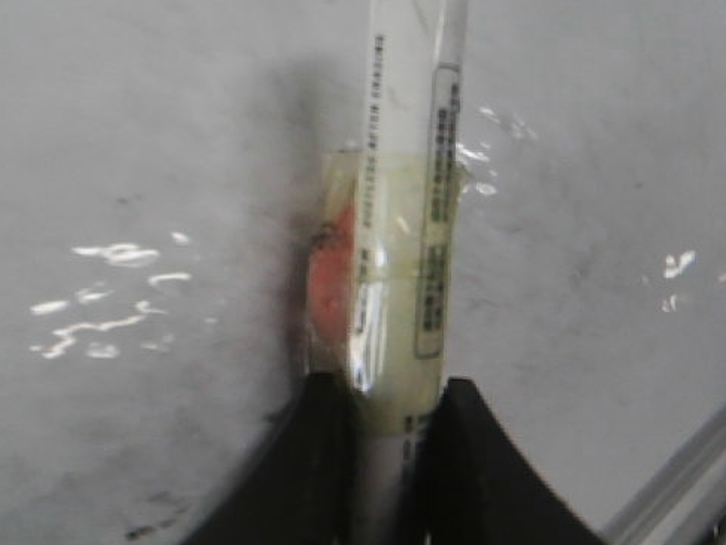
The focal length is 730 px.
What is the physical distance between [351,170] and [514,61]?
0.205 feet

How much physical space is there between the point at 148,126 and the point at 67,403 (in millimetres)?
44

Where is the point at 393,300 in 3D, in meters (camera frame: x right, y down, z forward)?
(0.004, 0.004, 0.099)

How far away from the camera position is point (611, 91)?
0.638ft

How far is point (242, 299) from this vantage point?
12.7cm

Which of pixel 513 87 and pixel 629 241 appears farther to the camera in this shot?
pixel 629 241

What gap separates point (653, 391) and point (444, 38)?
136 mm

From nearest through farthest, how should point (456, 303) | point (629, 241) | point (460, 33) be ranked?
point (460, 33) → point (456, 303) → point (629, 241)

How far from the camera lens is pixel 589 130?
18.7cm

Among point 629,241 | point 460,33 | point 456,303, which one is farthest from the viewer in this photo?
point 629,241

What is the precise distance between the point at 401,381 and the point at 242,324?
36 millimetres

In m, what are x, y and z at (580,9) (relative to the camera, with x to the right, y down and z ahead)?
(0.057, -0.069, 0.189)

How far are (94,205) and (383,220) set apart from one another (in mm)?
47

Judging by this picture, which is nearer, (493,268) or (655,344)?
(493,268)

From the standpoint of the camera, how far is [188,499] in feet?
0.39

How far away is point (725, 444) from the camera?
0.21 meters

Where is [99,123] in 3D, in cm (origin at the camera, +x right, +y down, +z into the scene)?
(-4.1, -2.3, 11.6)

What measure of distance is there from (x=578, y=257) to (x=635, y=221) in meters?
0.03

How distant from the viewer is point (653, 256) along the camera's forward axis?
0.20 m

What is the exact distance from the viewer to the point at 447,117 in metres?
0.09

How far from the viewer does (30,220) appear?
0.11m

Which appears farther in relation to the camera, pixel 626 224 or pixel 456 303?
pixel 626 224

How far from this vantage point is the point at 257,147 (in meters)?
0.13
